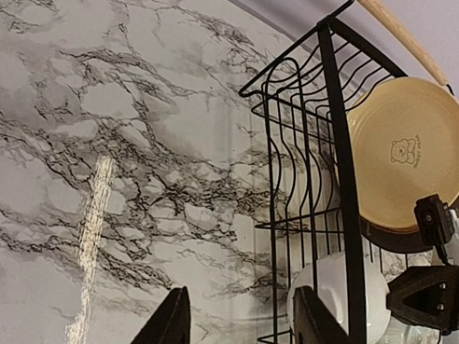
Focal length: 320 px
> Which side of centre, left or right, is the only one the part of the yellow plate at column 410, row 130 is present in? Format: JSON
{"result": "right"}
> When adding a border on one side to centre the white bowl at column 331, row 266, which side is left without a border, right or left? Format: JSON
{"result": "left"}
